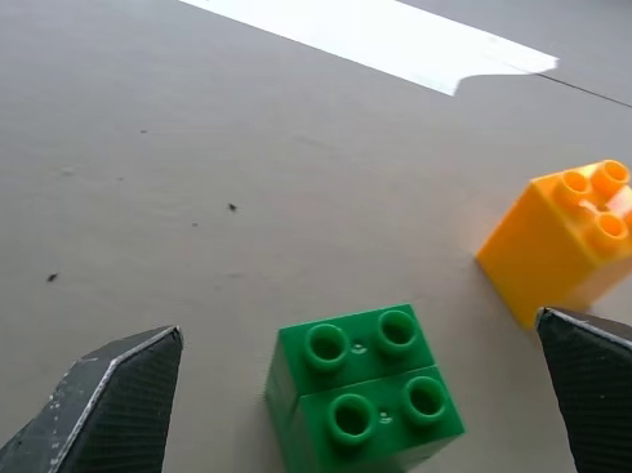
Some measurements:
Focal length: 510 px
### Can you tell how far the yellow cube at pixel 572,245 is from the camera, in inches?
I'd say 5.7 in.

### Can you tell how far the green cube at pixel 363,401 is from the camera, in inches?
I'd say 4.1 in.

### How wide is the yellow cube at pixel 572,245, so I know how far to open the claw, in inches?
Something like 2.0 in.

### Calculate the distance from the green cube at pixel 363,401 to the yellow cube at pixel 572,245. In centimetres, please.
Looks like 8.4 cm.

